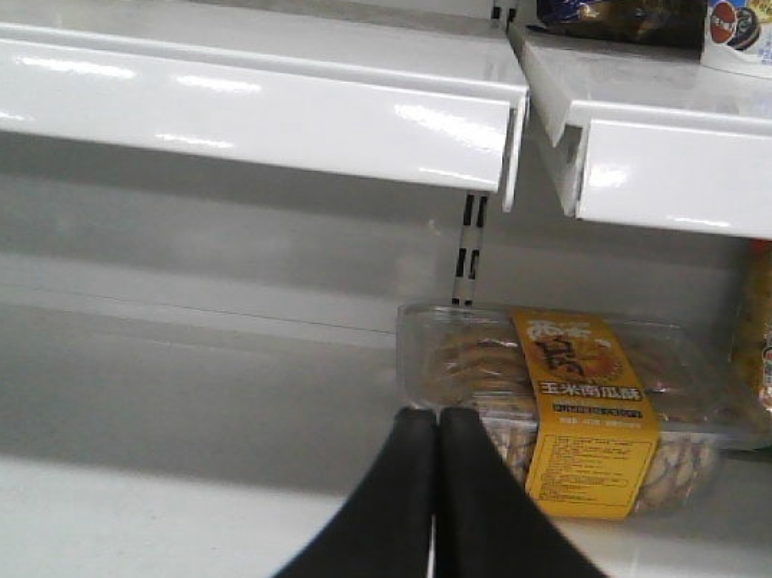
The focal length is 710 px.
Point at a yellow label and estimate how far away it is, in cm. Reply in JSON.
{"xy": [584, 408], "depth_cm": 43.3}
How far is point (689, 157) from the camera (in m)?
0.200
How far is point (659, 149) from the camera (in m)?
0.200
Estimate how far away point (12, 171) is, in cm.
61.4
